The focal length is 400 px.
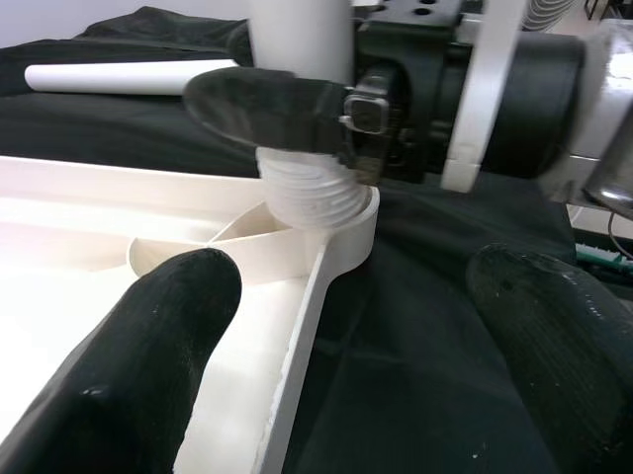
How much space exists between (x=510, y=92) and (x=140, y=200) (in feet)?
0.676

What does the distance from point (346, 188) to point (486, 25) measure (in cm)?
8.1

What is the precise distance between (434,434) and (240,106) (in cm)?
15.2

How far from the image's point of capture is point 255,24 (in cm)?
12.9

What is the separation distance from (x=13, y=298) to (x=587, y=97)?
0.936ft

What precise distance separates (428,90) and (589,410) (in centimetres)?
8.9

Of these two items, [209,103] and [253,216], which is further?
[253,216]

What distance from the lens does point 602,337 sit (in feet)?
0.201

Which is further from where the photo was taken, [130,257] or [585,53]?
[130,257]

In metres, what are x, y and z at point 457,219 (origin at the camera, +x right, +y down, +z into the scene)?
(0.091, -0.013, 0.267)

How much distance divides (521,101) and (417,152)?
32mm

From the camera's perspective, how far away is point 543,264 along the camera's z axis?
0.254ft

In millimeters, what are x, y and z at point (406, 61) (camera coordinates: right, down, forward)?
(25, -51, 115)

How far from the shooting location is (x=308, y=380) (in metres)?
0.193

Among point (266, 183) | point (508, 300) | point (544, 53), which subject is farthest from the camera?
point (266, 183)

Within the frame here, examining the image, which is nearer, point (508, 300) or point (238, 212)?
point (508, 300)

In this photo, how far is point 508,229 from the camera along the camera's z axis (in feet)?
0.848

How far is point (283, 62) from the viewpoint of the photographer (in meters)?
0.129

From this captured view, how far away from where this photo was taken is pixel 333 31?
0.403ft

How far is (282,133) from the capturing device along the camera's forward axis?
129mm

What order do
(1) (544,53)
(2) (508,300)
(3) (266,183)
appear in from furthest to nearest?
(3) (266,183)
(1) (544,53)
(2) (508,300)

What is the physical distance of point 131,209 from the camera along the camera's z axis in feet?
0.800

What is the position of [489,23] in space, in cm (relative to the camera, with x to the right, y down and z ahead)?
(4.4, -5.6, 10.4)
